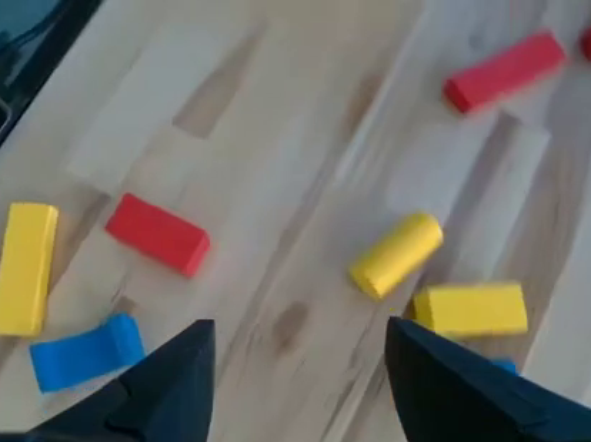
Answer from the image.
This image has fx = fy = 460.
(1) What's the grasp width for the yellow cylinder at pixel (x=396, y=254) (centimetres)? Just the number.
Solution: 3
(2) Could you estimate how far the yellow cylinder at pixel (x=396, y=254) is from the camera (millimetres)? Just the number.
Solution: 303
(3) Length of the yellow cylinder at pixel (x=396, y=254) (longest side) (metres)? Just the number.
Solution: 0.07
